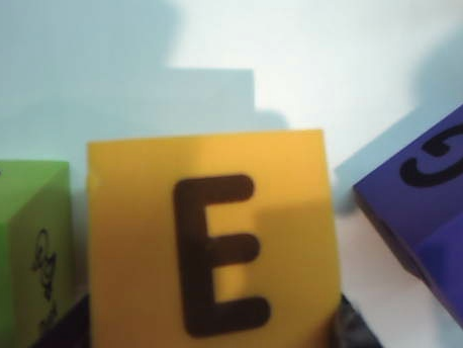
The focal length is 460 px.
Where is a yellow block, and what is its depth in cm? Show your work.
Location: (214, 265)
Opposite edges: (89, 253), (335, 246)
Apparent span = √((335 − 89)² + (253 − 246)²) = 246 px
Actual span ≈ 4.9 cm
Distance from the camera = focal length × actual span ÷ apparent span = 460 × 4.9 ÷ 246 = 9.2 cm
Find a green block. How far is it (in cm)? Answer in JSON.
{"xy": [1, 228], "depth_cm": 10.6}
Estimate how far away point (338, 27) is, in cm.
15.6
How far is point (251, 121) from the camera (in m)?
0.16
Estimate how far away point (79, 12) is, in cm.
14.5
